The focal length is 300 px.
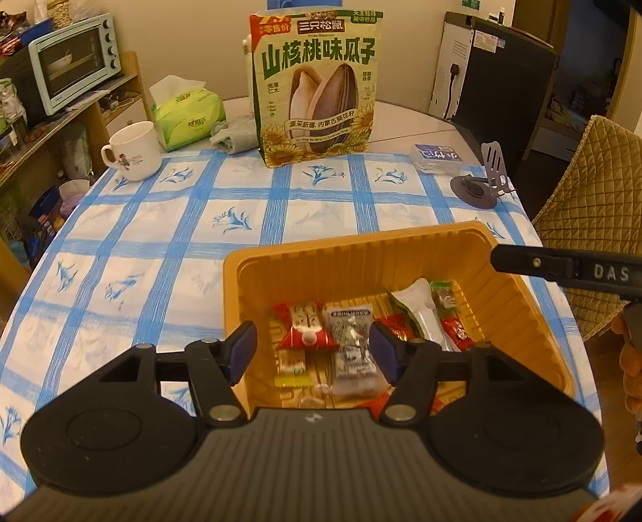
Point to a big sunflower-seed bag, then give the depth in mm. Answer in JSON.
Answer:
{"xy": [317, 88], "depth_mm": 387}

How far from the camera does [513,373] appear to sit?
70mm

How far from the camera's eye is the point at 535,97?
628 millimetres

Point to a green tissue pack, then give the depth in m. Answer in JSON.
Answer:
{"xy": [186, 112], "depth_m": 0.487}

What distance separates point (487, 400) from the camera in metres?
0.058

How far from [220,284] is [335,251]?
5.24 inches

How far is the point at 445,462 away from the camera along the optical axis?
0.042 meters

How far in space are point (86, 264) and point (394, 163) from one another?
50.8 cm

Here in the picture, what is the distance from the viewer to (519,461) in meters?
0.036

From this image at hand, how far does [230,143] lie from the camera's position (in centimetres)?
47.9

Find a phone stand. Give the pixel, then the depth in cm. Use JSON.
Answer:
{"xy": [481, 180], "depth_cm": 45.4}

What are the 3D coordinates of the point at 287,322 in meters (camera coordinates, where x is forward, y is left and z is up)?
(0.254, 0.022, -0.059)

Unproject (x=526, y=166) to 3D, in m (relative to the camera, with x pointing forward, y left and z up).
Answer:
(2.092, -1.903, 0.785)

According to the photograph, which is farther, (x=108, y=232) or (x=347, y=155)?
(x=347, y=155)

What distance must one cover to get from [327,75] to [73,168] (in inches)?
42.78

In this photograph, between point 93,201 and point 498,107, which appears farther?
point 498,107

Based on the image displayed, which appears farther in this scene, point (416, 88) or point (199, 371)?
point (416, 88)

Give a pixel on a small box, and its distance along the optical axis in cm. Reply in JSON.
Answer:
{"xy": [437, 156], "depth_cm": 45.3}

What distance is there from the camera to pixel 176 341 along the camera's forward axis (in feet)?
0.871

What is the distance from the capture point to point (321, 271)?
10.88 inches

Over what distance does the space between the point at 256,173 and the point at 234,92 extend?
835 millimetres

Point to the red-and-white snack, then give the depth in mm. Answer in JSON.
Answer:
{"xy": [305, 327], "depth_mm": 245}

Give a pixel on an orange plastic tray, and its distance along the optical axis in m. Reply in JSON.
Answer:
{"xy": [353, 253], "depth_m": 0.273}
